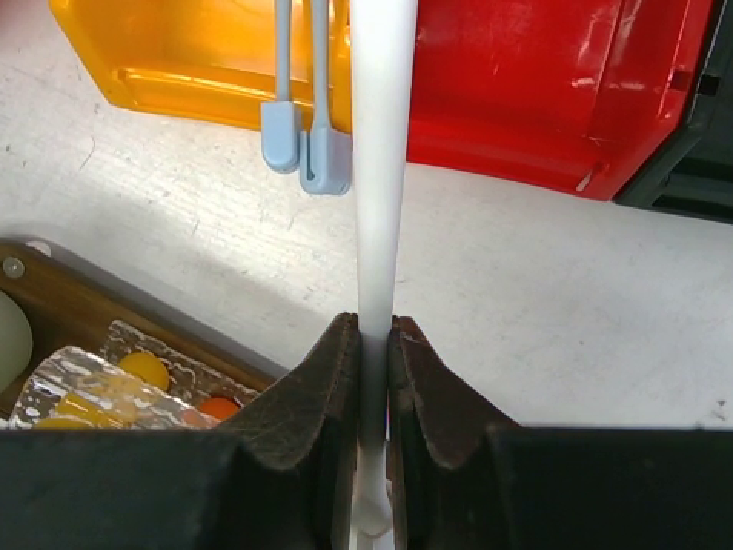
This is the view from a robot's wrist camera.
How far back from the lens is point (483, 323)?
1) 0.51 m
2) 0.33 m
2) 0.33 m
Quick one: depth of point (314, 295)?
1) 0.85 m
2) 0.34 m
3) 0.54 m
2) 0.34 m
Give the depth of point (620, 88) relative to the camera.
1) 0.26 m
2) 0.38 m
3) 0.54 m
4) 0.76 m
1) 0.26 m
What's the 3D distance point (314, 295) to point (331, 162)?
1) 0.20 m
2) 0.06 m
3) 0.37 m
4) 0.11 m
4) 0.11 m
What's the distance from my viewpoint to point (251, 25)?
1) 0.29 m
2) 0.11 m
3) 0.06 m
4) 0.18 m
1) 0.29 m
